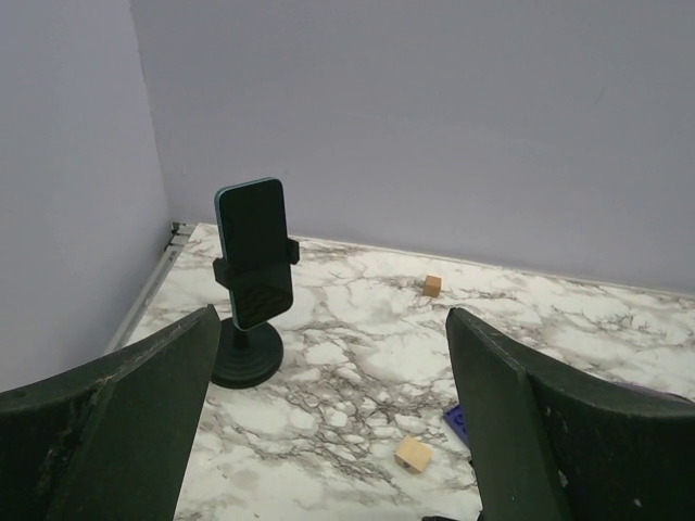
(1) Please tell me whether the dark phone located at (255, 251) or the wooden cube located at (433, 287) is farther from the camera.
Solution: The wooden cube.
(2) Please tell me whether the black phone stand located at (248, 354) or the spot at (53, 40) is farther from the camera.
Solution: The black phone stand located at (248, 354).
(3) Please tell me whether the spot at (101, 504) or the spot at (174, 317) is farther from the camera.
Solution: The spot at (174, 317).
(4) Please tell me whether the spot at (74, 342) or the spot at (327, 212) is farther from the camera.
Solution: The spot at (327, 212).
(5) From the camera, how far is the spot at (260, 25)?
Solution: 0.574 m.
(6) How far is the spot at (356, 369) from where the picture was taken?
Solution: 0.583 m.
